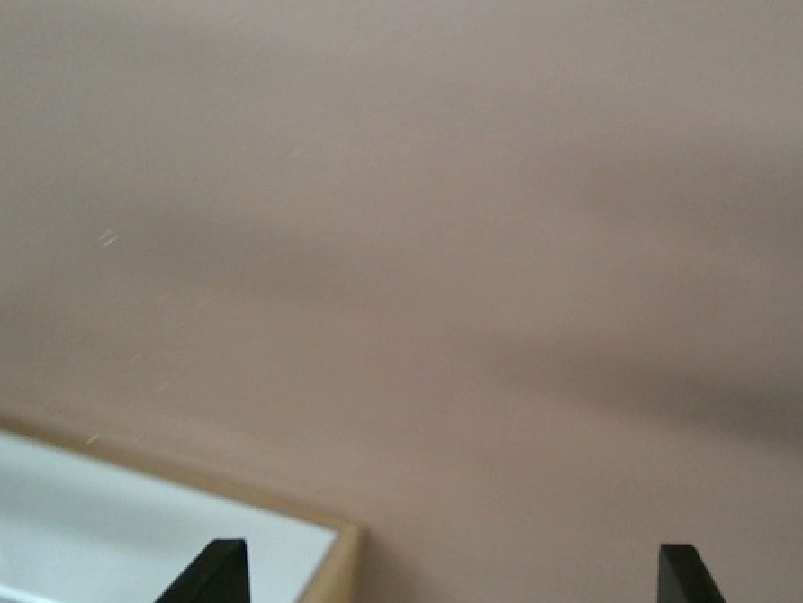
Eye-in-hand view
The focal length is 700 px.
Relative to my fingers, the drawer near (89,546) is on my left.
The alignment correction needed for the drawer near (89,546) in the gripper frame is 8 inches left and 3 inches down.
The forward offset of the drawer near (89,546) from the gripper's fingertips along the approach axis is 7 inches.
